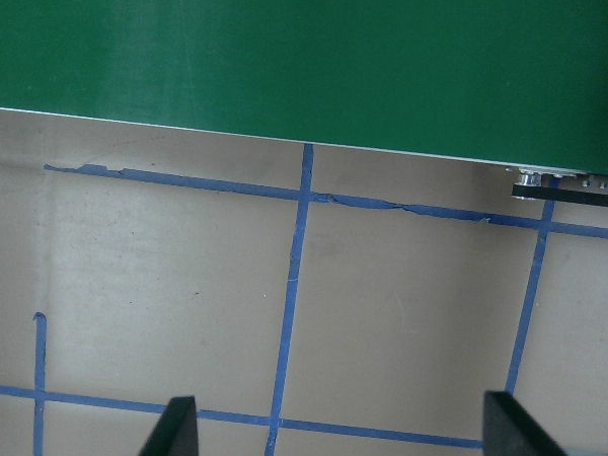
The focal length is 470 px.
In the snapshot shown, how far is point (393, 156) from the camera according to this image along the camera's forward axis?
453mm

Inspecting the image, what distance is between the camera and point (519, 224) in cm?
46.4

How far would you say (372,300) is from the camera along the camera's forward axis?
476 mm

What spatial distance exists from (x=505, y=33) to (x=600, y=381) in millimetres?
369

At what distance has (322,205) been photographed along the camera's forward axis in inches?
18.13

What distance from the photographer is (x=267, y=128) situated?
14.74 inches

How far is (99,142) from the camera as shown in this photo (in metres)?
0.45

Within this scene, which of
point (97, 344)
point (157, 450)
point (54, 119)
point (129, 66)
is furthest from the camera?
point (97, 344)

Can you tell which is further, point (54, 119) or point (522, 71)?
point (54, 119)

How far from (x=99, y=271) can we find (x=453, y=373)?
0.38m

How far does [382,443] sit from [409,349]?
0.11m

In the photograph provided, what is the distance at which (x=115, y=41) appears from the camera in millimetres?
366

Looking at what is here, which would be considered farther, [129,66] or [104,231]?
[104,231]

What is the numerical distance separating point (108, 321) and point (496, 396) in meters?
0.43

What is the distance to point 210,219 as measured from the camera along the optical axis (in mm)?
462

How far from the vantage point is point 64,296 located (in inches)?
18.62

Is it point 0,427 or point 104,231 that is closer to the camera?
point 104,231

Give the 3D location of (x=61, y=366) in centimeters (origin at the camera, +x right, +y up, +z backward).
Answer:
(-25.2, -14.3, -48.5)

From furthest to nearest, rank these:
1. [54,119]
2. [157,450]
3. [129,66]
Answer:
[54,119] > [129,66] > [157,450]

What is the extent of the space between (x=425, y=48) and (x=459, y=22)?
32 mm

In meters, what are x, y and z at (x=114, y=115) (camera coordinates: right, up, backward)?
(-0.150, 0.089, -0.372)

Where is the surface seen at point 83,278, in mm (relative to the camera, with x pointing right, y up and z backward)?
(-221, -50, -470)

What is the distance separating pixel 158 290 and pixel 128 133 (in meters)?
0.16
